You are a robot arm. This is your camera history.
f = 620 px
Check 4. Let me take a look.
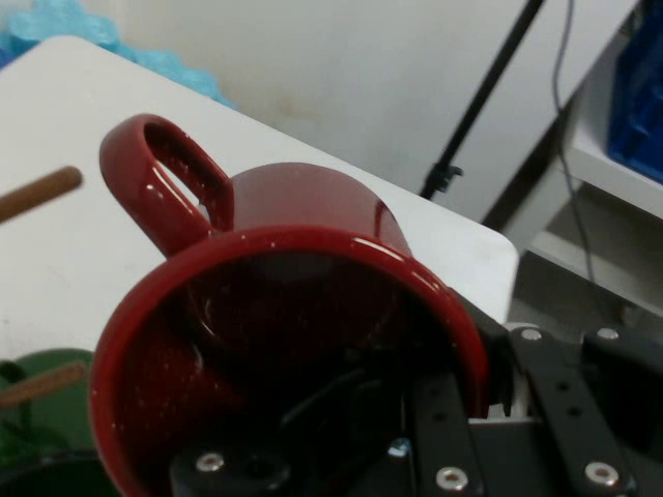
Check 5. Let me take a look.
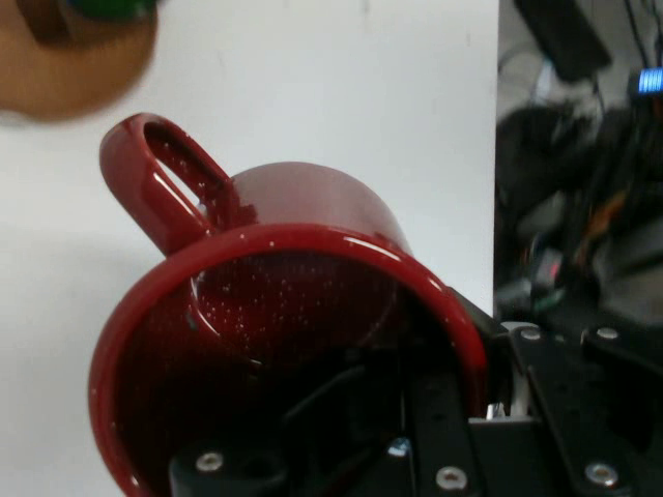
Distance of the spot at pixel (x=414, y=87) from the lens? 17.7 in.
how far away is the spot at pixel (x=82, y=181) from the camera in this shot 15.8 in.
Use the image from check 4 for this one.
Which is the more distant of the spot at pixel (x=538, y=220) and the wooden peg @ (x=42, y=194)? The spot at pixel (x=538, y=220).
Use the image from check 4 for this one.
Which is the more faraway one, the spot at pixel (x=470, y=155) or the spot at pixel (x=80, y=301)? The spot at pixel (x=470, y=155).
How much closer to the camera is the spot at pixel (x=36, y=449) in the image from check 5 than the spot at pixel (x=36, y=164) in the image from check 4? 8.9 in.
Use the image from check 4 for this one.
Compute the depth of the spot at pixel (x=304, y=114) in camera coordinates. 47.0 in.
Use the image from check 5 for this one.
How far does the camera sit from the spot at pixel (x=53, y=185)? 15.7 in.
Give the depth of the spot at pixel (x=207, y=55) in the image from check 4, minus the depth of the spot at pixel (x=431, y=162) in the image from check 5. 28.3 in.
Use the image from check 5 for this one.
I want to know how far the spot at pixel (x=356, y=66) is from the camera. 17.6 in.
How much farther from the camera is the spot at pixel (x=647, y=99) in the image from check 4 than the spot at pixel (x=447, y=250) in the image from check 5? 23.0 in.
